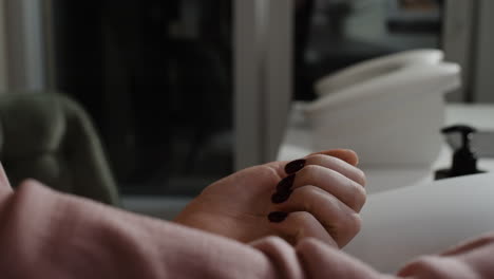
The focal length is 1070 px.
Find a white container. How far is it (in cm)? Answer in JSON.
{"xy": [384, 112], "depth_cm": 188.2}
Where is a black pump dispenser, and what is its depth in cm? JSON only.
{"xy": [460, 154], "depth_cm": 158.2}
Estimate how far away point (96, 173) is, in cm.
233.0
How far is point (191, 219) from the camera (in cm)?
111.3
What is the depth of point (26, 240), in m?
0.800
